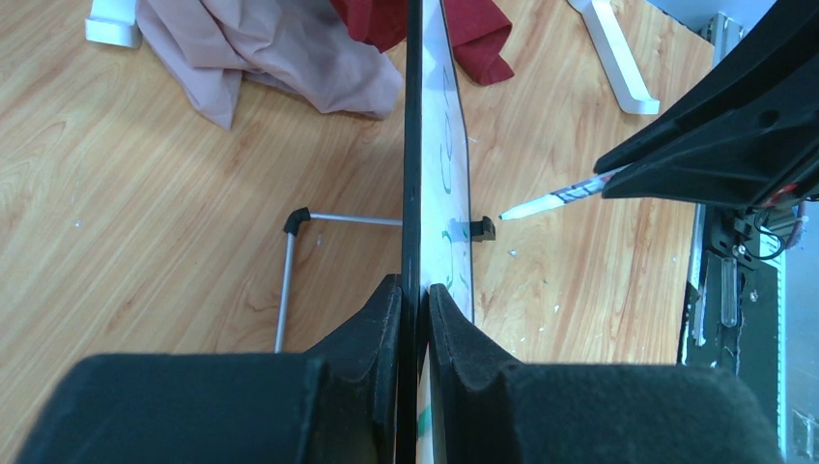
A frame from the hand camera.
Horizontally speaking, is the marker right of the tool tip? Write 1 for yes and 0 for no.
1
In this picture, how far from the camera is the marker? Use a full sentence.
The camera's distance to the marker comes out to 24.2 centimeters.
